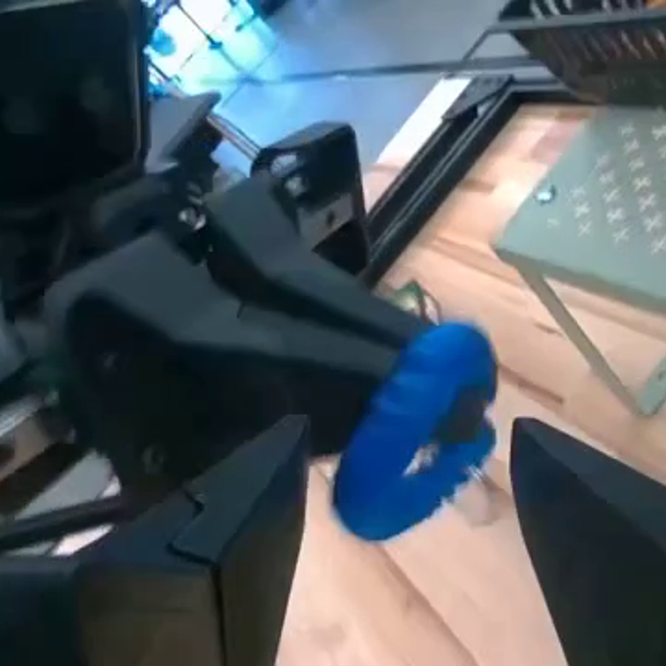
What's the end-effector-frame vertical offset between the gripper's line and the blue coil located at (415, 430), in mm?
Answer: 1 millimeter up relative to the gripper axis.
